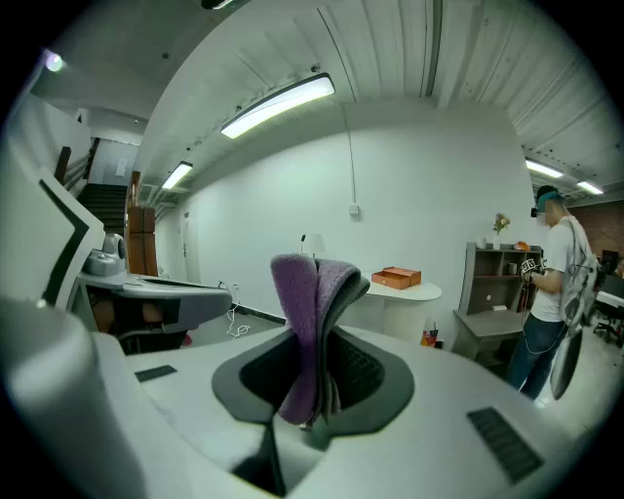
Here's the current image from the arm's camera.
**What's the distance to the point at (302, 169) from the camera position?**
146 cm.

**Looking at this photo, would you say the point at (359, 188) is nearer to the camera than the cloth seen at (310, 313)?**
No.

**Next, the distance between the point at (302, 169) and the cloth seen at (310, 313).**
167 cm.

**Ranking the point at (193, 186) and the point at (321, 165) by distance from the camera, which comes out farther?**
The point at (193, 186).

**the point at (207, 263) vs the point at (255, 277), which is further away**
The point at (207, 263).

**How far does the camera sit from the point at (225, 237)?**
214 cm.

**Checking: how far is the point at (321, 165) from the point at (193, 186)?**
326 cm.

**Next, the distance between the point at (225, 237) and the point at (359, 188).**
207 cm.

